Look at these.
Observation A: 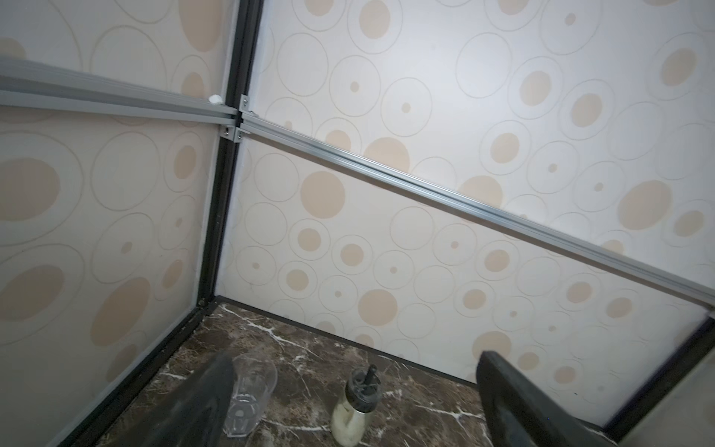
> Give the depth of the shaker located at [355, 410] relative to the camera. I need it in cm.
around 41.0 cm
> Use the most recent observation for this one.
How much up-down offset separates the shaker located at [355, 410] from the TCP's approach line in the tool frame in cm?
35.3 cm down
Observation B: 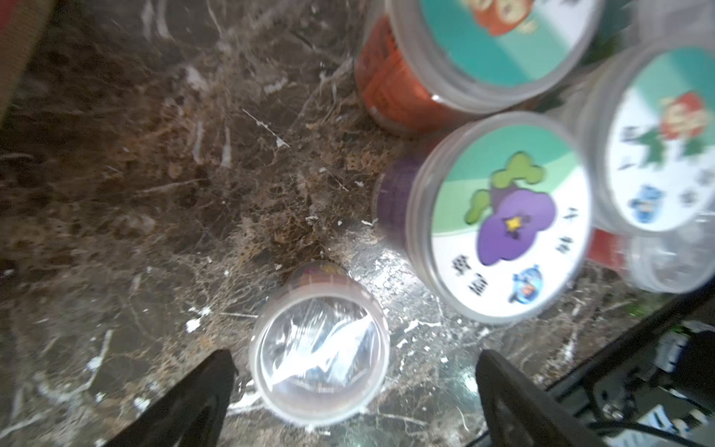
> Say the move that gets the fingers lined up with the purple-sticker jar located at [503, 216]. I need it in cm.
6.1 cm right, 4.4 cm up
